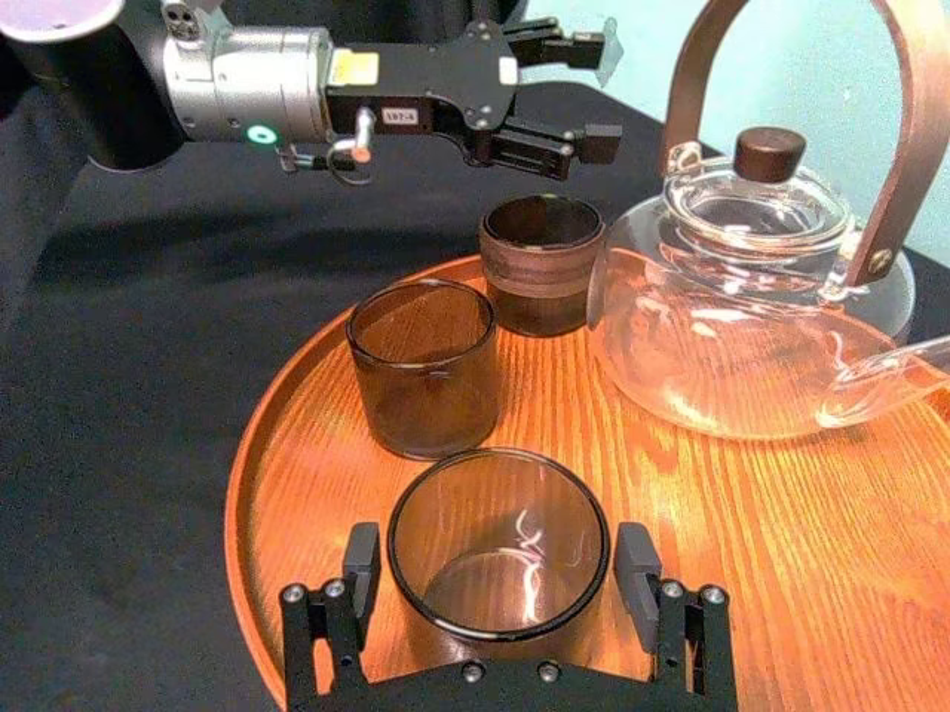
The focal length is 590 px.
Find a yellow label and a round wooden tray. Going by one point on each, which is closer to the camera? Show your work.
Yellow label: at (351, 67), depth ≈ 29.8 cm
Round wooden tray: at (823, 530), depth ≈ 23.0 cm
Compare the depths: 23.0 < 29.8
Answer: round wooden tray
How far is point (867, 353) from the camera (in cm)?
22.5
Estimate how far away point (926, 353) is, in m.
0.201
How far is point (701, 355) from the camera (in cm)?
24.5
